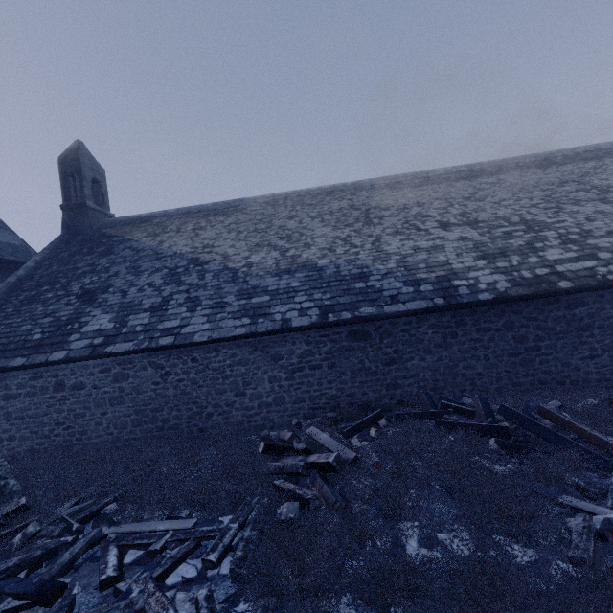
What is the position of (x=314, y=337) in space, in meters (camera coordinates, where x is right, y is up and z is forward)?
(0.22, -0.83, 8.22)

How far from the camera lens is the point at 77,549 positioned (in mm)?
4477

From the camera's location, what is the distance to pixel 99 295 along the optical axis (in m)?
10.3

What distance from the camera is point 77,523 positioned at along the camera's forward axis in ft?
17.0

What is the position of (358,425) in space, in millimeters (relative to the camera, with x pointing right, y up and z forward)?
(1239, -2830, 7273)

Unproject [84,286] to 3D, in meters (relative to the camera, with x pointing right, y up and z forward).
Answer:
(-7.84, 0.69, 10.84)

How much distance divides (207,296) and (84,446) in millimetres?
5268

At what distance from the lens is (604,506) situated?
4.04m

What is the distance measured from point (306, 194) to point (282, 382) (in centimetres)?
973

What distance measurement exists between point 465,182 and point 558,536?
1354cm

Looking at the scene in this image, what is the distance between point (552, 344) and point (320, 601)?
8118 mm

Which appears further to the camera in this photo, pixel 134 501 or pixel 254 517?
pixel 134 501

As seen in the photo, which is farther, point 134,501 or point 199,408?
point 199,408

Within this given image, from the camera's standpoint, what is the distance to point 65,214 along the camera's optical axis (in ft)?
47.2

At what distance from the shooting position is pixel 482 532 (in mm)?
3812

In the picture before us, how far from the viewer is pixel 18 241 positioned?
15359 millimetres

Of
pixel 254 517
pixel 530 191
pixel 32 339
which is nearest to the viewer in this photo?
pixel 254 517

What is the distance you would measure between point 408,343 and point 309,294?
3034mm

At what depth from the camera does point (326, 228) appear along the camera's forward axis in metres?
11.7

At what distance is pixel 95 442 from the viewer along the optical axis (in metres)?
8.43

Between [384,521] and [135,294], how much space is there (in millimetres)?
9486

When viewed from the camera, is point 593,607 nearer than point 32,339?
Yes

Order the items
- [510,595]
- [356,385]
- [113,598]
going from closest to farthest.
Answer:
[510,595] < [113,598] < [356,385]
